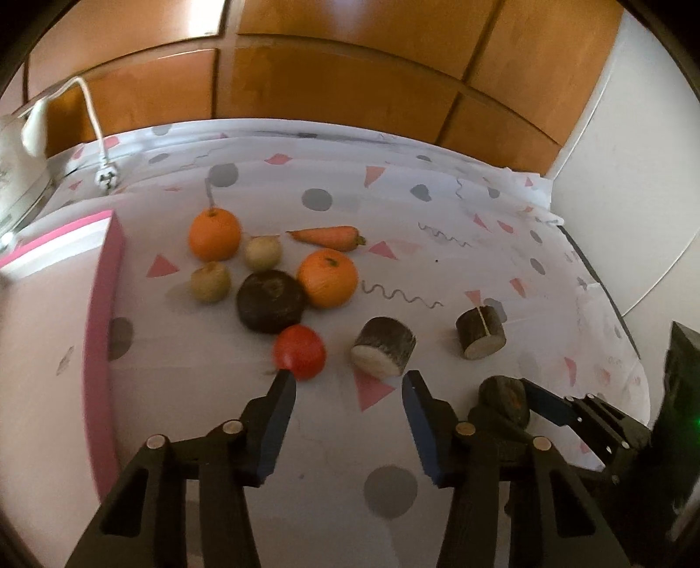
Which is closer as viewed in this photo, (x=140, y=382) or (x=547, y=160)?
(x=140, y=382)

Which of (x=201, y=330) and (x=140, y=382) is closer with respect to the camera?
(x=140, y=382)

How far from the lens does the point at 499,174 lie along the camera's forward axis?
1.424 ft

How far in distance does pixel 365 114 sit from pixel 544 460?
454 millimetres

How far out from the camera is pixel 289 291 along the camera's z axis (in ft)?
0.51

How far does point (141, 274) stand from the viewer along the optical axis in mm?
151

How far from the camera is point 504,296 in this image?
0.24 m

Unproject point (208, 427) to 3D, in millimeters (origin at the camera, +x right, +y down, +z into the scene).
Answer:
(-71, 63, 114)

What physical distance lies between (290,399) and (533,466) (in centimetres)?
9.1

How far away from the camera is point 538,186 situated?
0.44 meters

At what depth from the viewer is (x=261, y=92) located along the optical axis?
278 mm

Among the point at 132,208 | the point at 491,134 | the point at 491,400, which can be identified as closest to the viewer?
the point at 491,400

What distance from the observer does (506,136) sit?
0.41m

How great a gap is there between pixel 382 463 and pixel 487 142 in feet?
1.89

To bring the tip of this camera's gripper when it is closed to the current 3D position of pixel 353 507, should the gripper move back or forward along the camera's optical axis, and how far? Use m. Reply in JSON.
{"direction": "back", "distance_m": 0.024}

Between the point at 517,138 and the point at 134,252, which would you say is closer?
the point at 134,252

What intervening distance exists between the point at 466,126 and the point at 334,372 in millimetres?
499

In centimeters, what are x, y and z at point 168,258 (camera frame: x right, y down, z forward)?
(-13.4, -3.4, 16.7)

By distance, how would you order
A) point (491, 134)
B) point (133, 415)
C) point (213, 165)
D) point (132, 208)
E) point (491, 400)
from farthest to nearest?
point (491, 134) > point (213, 165) > point (132, 208) > point (491, 400) > point (133, 415)

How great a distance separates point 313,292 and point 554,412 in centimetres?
18.7

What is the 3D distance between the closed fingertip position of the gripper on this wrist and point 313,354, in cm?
2.0

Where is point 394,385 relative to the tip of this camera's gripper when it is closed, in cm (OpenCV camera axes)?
(2.9, 1.5, 2.8)

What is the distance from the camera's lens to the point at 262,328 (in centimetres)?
14.9

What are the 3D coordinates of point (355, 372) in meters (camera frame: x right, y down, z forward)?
(0.005, 0.041, 0.157)

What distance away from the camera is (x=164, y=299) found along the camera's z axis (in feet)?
0.48

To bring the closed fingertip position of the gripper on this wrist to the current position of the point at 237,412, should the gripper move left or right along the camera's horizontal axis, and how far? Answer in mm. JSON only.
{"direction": "left", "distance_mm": 57}

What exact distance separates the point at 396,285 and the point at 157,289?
178mm
